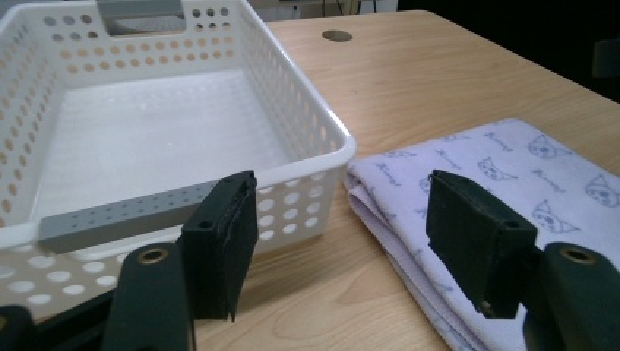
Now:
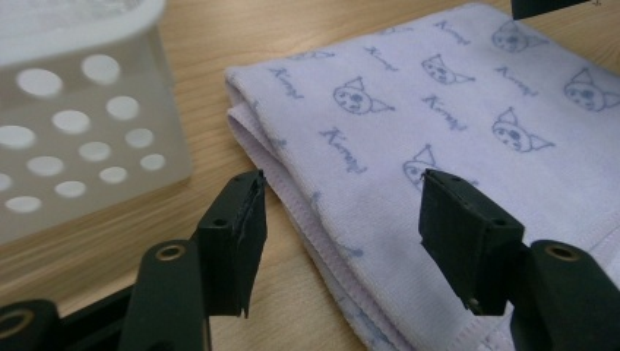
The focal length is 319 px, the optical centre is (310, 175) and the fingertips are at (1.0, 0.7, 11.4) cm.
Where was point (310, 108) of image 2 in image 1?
[407, 193]
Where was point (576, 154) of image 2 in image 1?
[597, 237]
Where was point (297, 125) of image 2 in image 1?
[400, 204]
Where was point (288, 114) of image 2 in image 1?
[394, 197]
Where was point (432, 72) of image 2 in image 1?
[485, 171]
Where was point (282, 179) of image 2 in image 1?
[390, 239]
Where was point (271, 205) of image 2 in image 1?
[377, 256]
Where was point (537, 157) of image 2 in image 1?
[567, 237]
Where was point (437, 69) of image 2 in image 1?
[489, 169]
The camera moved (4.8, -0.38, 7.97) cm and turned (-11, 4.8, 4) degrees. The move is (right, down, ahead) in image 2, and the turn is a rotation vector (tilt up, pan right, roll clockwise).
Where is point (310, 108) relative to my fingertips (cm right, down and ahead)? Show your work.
In image 1: (407, 193)
Lens distortion: small
Corrected for the turn = (407, 193) rotated by (11, -4.8, -4) degrees = (378, 126)
Parallax in x = 378 - 310 = 68 px
Pixels from centre = 378 - 310 = 68 px
Depth = (focal length · move right - pixels from centre · move ahead) / parallax = (319 · 4.8 - 68 · 7.97) / 68 = (1531.2 - 541.96) / 68 = 989.24 / 68 = 14.5 cm
Right of the camera = (x - centre x) · depth / focal length = (310 - 310) · 14.5 / 319 = 0.0 cm
Down from the camera = (y - centre y) · depth / focal length = (108 - 175) · 14.5 / 319 = -3.0 cm
From the fingertips = (right, down, depth) - fingertips = (0.0, -3.0, 14.5) - (1.0, 0.7, 11.4) = (-1.0, -3.7, 3.1) cm
Between the fingers? no
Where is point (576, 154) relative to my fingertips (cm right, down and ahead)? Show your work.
In image 1: (597, 237)
Lens distortion: small
Corrected for the turn = (597, 237) rotated by (11, -4.8, -4) degrees = (550, 155)
Parallax in x = 550 - 576 = -26 px
Pixels from centre = 550 - 310 = 240 px
Depth = (focal length · move right - pixels from centre · move ahead) / parallax = (319 · 4.8 - 240 · 7.97) / (-26) = (1531.2 - 1912.8) / (-26) = -381.6 / (-26) = 14.7 cm
Right of the camera ≈ 12.5 cm
Down from the camera ≈ -1.0 cm
From the fingertips = (right, down, depth) - fingertips = (12.5, -1.0, 14.7) - (1.0, 0.7, 11.4) = (11.5, -1.7, 3.3) cm
Between the fingers? no
